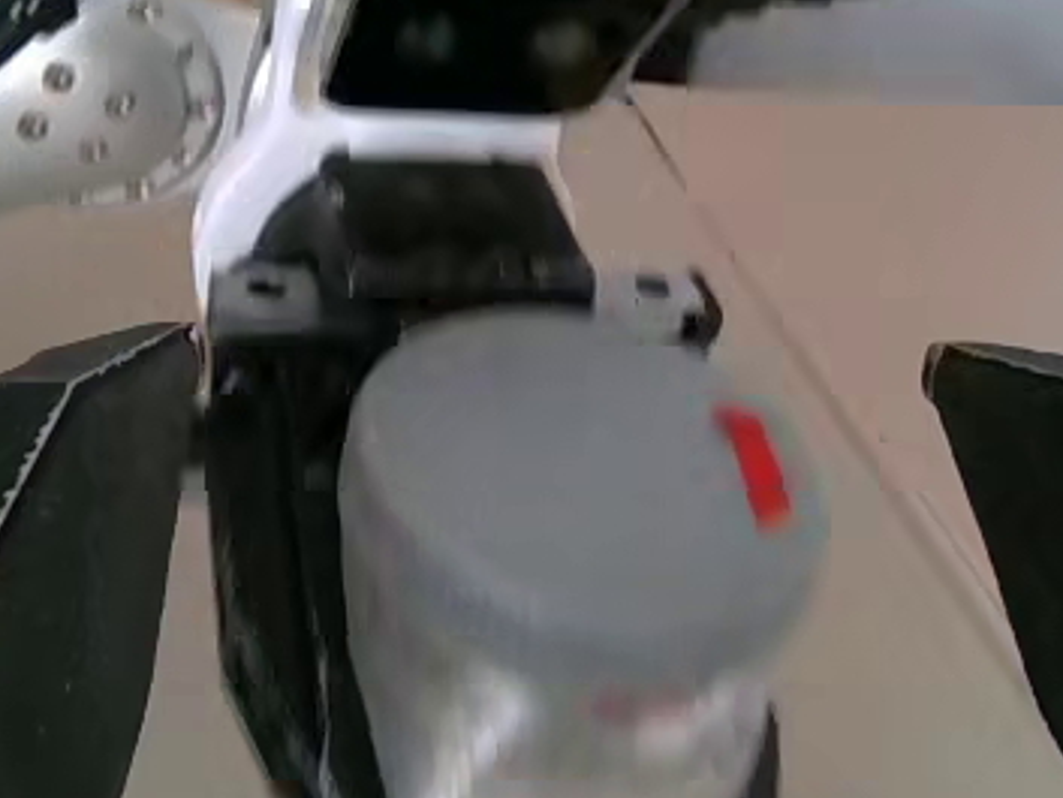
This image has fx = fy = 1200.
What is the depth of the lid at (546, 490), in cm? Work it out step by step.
Real span ≈ 4.4 cm
Edge pixels: (349, 434), (812, 566)
Span in pixels = sqrt((812 - 349)^2 + (566 - 434)^2) = 481 px
Distance from the camera = focal length * real span / span in pixels = 1200 * 4.4 / 481 = 11.0 cm
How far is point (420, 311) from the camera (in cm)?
15.5
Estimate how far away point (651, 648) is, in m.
0.098
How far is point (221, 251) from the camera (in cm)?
18.9
